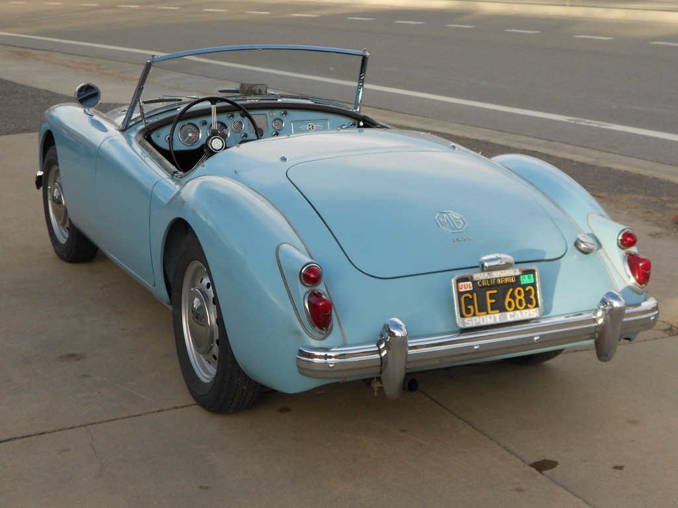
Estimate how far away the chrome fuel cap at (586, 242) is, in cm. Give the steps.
Edges: (574, 244), (597, 244)
Physical size ≈ 7.8 cm
Size in pixels = 597 − 574 = 23 px
Focal length ≈ 1100 px
Distance from the camera = focal length × physical size / size in pixels = 1100 × 7.8 / 23 = 373.0 cm
